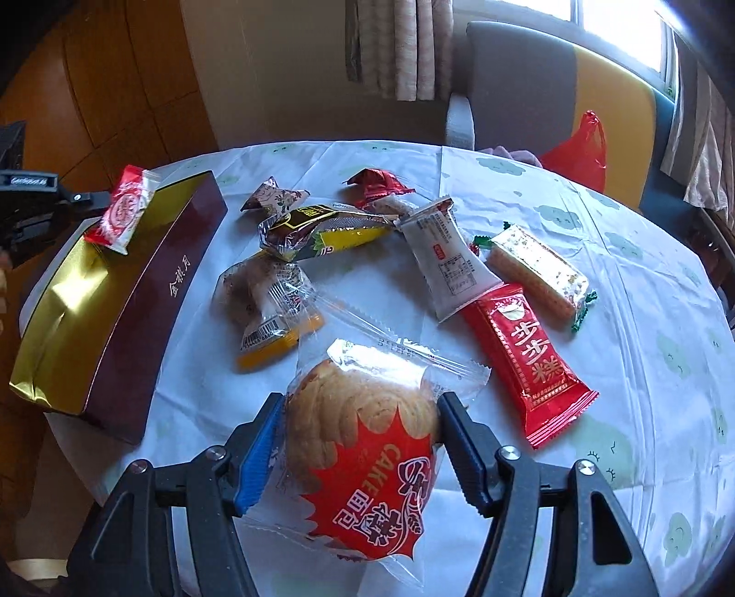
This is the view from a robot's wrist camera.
| pixel 247,415 distance from viewpoint (m) | 0.152 |
| pixel 375,213 distance to camera (m) | 0.245 |
| pixel 409,199 range from camera (m) | 0.273 |
| sensor-to-pixel 413,105 distance (m) | 0.965 |
| pixel 315,556 observed depth (m) | 0.104 |
| camera-nearest of pixel 192,161 and pixel 489,349 | pixel 489,349 |
